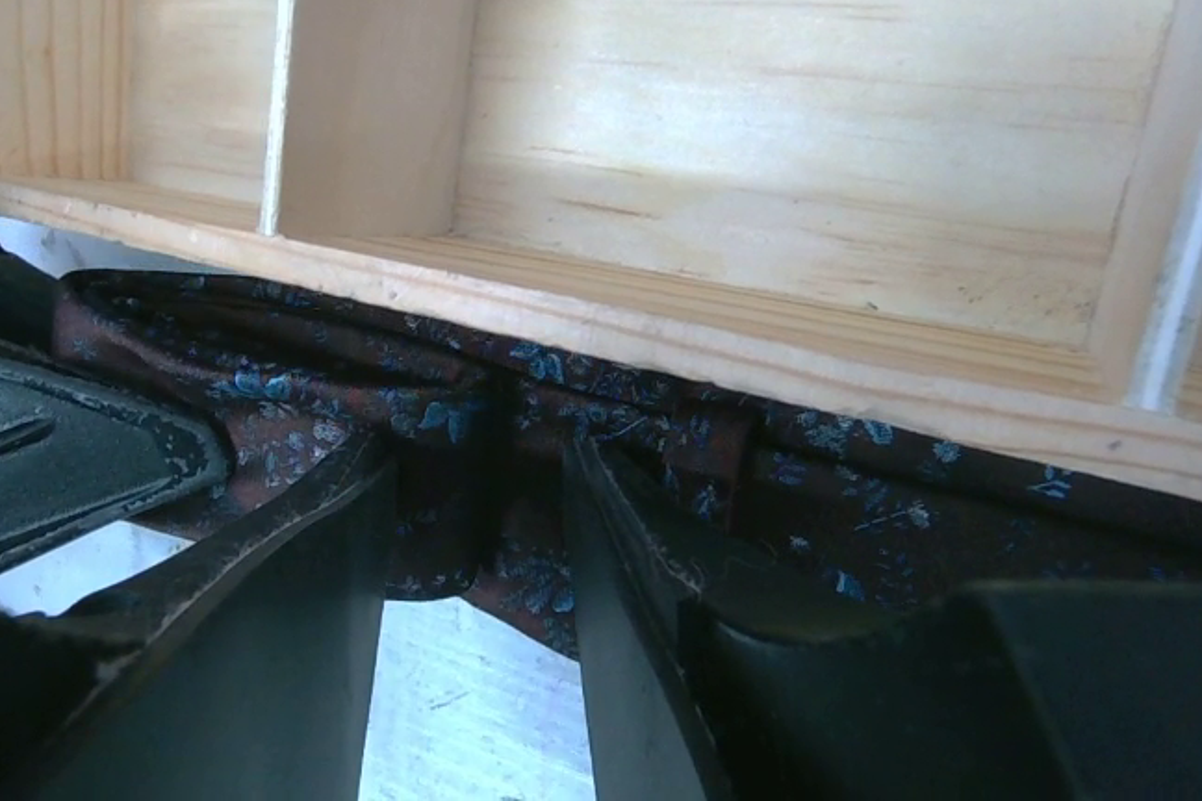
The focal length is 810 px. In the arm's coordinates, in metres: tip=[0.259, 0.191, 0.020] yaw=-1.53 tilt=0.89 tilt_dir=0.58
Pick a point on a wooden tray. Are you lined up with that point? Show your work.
Wooden tray: pixel (820, 160)
Spot straight below the gripper: (478, 453)
Offset right in the picture ≈ 0.055 m
Offset up in the picture ≈ 0.052 m
Picture right, in the arm's axes = (cos(yaw), sin(yaw)) = (cos(-1.53), sin(-1.53)) = (0.041, -0.999)
Picture up, in the arm's axes = (-sin(yaw), cos(yaw)) = (0.999, 0.041)
Move = offset right × picture right + offset up × picture up = 0.055 × (0.041, -0.999) + 0.052 × (0.999, 0.041) = (0.054, -0.053) m
Goal = tip + move = (0.259, 0.191) + (0.054, -0.053) = (0.313, 0.138) m
Length of the move = √(0.054² + (-0.053)²) = 0.076 m
Lined up (within 0.02 m)? 0.076 ≥ 0.02, so no
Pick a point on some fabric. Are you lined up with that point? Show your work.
Fabric: pixel (902, 514)
Spot straight below the gripper: (478, 453)
Offset right in the picture ≈ 0.070 m
Offset up in the picture ≈ -0.002 m
Picture right, in the arm's axes = (cos(yaw), sin(yaw)) = (cos(-1.53), sin(-1.53)) = (0.041, -0.999)
Picture up, in the arm's axes = (-sin(yaw), cos(yaw)) = (0.999, 0.041)
Move = offset right × picture right + offset up × picture up = 0.070 × (0.041, -0.999) + (-0.002) × (0.999, 0.041) = (0.001, -0.070) m
Goal = tip + move = (0.259, 0.191) + (0.001, -0.070) = (0.260, 0.121) m
Length of the move = √(0.001² + (-0.070)²) = 0.070 m
Lined up (within 0.02 m)? 0.070 ≥ 0.02, so no
